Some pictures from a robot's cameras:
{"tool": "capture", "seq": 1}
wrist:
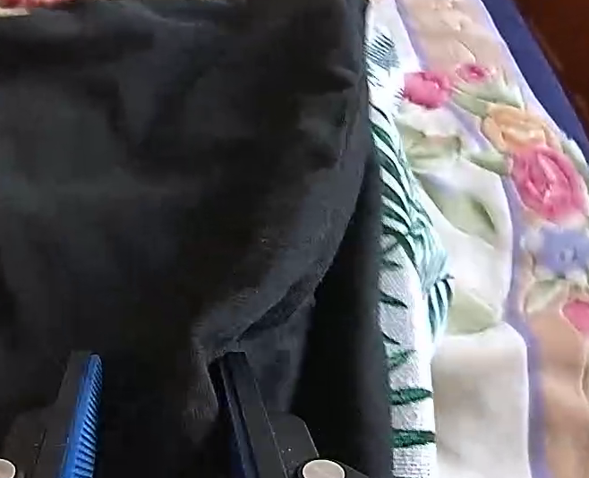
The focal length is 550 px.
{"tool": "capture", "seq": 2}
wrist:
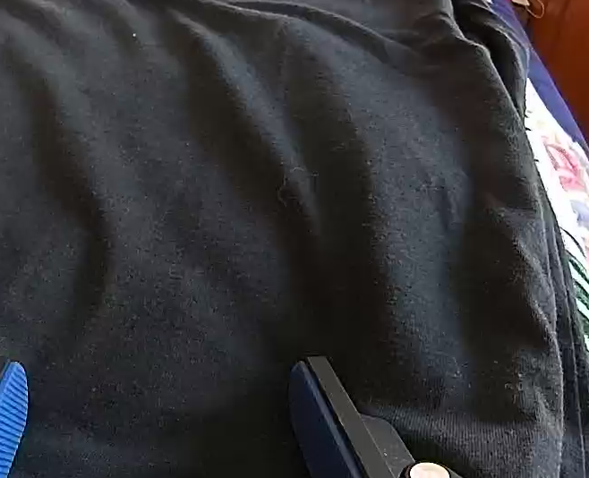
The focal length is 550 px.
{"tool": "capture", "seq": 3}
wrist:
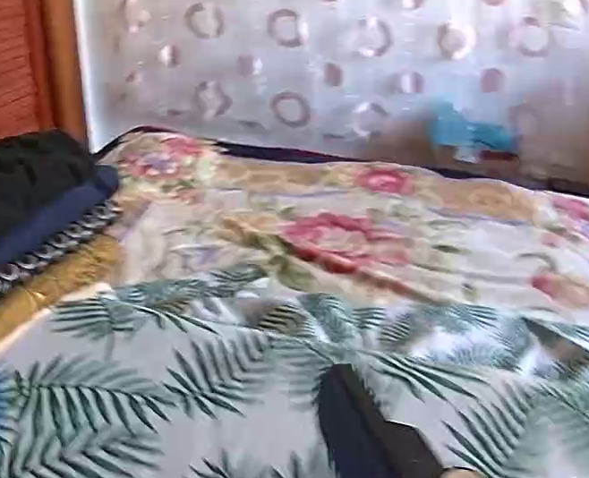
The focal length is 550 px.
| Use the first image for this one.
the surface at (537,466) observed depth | 15 in |
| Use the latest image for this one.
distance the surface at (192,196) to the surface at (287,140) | 33 in |
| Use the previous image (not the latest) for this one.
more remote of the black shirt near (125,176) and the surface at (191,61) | The surface at (191,61) |
